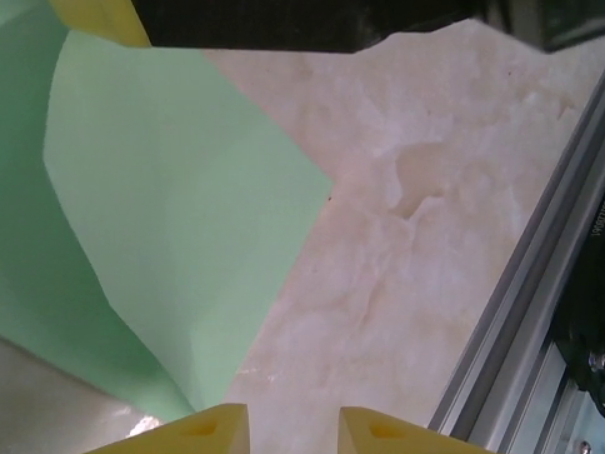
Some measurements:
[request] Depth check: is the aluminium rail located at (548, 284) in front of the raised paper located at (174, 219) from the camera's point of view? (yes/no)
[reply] no
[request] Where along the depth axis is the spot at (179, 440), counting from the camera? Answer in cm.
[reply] 7.2 cm
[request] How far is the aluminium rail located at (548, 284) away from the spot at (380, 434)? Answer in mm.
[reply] 232 mm
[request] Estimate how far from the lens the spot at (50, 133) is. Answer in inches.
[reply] 4.8 in
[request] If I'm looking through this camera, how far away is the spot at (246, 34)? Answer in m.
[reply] 0.070 m
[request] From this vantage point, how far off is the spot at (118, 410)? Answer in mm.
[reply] 125 mm
